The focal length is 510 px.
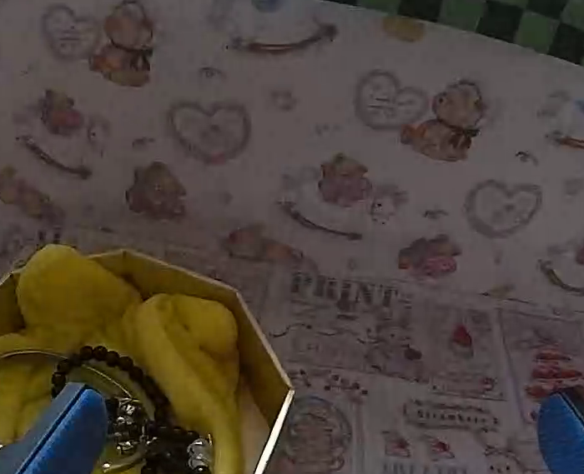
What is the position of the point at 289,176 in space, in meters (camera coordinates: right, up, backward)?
(-0.001, 0.026, -0.219)

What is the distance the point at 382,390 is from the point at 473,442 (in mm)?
45

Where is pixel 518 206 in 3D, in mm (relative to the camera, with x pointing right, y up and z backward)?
(101, 14, -214)

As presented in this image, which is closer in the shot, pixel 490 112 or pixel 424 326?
pixel 490 112

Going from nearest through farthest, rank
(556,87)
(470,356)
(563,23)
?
(563,23), (556,87), (470,356)

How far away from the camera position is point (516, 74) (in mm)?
176

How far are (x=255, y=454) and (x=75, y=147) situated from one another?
0.510 feet

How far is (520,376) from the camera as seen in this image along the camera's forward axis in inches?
8.73

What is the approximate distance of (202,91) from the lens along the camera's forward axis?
197 millimetres

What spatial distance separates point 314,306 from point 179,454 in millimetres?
108

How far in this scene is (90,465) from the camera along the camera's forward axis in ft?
0.32

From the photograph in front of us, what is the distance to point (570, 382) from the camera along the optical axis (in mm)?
219

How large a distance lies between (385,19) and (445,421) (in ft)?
0.53

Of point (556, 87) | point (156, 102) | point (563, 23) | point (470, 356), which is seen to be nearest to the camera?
point (563, 23)

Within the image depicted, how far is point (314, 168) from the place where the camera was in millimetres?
215

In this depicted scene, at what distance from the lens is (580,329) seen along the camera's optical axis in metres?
0.25

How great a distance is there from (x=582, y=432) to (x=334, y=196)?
0.16 m

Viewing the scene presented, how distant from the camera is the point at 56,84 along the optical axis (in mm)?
200

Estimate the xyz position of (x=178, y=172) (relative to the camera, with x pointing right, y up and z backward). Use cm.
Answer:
(-5.0, 2.9, -22.3)

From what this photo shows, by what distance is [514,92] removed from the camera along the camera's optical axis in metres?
0.18

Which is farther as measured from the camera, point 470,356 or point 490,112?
point 470,356

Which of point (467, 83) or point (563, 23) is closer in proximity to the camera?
point (563, 23)
